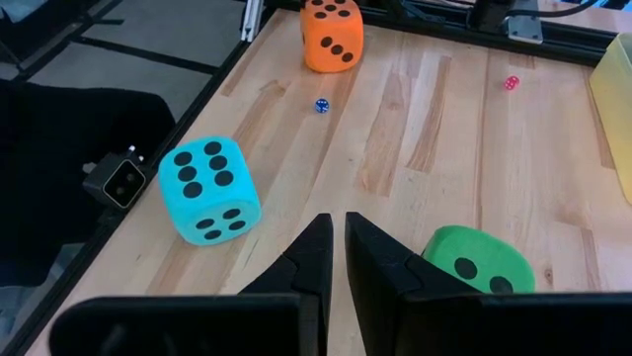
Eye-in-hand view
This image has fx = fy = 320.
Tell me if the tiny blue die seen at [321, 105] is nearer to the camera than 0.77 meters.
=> Yep.
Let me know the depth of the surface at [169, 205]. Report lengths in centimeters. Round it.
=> 28 centimeters.
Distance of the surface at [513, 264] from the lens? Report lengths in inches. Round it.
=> 10 inches.
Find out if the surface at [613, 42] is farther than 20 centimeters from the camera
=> Yep.
